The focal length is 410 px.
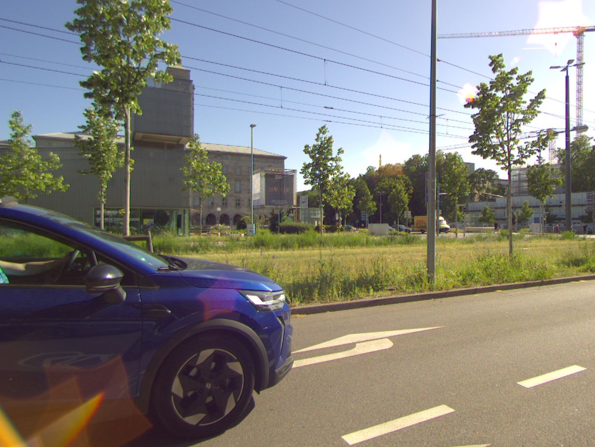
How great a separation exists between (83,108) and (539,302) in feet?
52.9

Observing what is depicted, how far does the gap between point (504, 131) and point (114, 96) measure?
994 cm

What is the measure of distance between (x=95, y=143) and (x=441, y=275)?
13.6 metres

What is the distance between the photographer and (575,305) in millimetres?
6781

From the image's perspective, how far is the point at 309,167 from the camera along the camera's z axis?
21.0 metres

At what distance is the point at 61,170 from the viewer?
33.1m

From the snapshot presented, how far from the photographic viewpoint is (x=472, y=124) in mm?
11151

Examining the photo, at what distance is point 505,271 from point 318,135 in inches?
519

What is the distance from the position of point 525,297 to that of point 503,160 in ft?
17.7

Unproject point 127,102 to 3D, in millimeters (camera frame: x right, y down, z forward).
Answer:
(-2824, -1932, 7047)

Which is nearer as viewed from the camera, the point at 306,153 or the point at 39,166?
the point at 306,153

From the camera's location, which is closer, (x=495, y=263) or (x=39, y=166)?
(x=495, y=263)

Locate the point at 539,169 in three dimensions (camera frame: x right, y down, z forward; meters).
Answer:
(18.36, -3.91, 30.15)

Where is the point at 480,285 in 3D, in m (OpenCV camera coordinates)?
(3.71, 1.20, 8.17)

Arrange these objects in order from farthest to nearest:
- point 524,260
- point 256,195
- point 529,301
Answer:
1. point 256,195
2. point 524,260
3. point 529,301

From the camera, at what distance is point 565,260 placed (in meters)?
11.7

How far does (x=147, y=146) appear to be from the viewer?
35.5m

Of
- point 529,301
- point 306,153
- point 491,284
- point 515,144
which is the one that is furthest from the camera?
point 306,153

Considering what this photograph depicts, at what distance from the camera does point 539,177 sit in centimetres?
3077

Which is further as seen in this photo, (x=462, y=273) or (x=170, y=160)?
(x=170, y=160)

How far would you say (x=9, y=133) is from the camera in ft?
87.8

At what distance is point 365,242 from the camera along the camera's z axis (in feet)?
64.1

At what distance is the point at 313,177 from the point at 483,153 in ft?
35.8
